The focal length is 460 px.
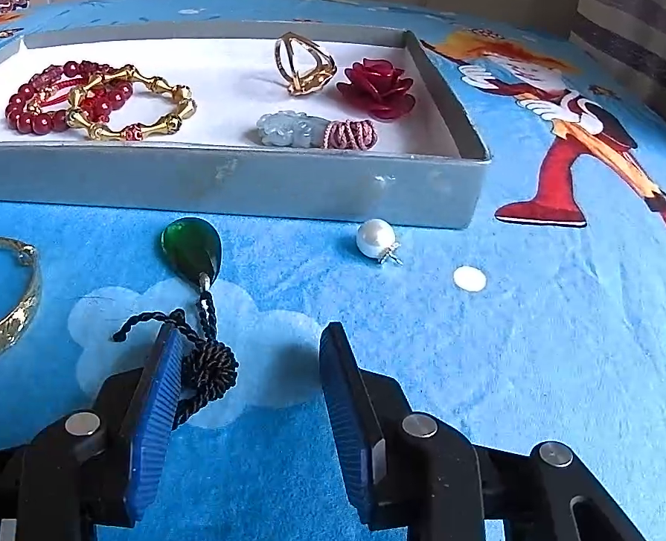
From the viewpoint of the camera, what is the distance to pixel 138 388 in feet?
0.28

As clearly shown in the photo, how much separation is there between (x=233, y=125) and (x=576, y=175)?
7.51 inches

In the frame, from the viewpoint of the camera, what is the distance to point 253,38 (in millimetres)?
276

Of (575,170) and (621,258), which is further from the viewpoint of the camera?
(575,170)

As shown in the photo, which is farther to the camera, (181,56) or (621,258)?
(181,56)

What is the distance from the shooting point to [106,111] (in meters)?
0.22

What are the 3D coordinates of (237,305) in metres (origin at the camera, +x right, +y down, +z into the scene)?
(-0.030, 0.011, 0.144)

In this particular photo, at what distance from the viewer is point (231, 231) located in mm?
169

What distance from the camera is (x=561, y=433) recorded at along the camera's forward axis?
121 millimetres

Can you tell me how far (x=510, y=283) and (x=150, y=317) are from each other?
0.416 feet

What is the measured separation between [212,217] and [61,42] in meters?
0.23

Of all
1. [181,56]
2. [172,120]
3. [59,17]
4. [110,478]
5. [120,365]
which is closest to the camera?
[110,478]

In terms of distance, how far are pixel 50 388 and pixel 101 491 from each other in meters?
0.07

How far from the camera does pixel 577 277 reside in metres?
0.17

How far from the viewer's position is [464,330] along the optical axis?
14.6 centimetres

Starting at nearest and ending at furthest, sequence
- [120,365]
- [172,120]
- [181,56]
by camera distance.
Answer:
[120,365] → [172,120] → [181,56]

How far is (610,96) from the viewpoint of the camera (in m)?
0.35

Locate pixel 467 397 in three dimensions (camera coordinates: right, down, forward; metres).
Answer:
(0.041, 0.037, 0.129)

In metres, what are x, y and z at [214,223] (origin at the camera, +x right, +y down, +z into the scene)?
(-0.045, -0.018, 0.170)

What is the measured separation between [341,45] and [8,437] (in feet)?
0.94

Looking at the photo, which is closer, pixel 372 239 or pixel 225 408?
pixel 225 408

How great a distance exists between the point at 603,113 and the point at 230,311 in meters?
0.33

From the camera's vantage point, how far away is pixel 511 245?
0.18 metres
